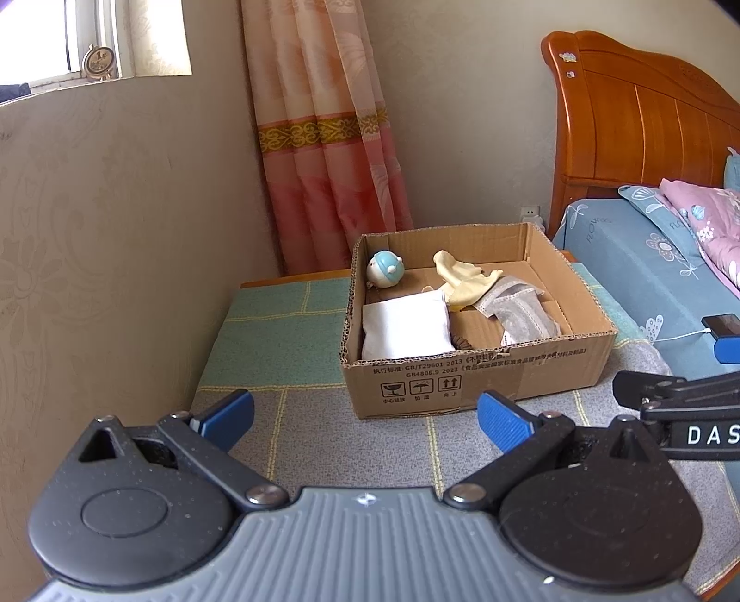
Q: Before the grasp: does the small blue-and-white round toy at x=384, y=270 fit within a 77 mm grip aperture? Answer yes or no.
A: yes
Q: which is nearer, the cardboard box at x=443, y=383 or the white cloth at x=412, y=324
Tell me briefly.
A: I'd say the cardboard box.
Q: The pale yellow cloth at x=466, y=283 from the small blue-and-white round toy at x=384, y=270, distance? Give it in millimetres. A rough figure will do. Tell me briefly.
A: About 104 mm.
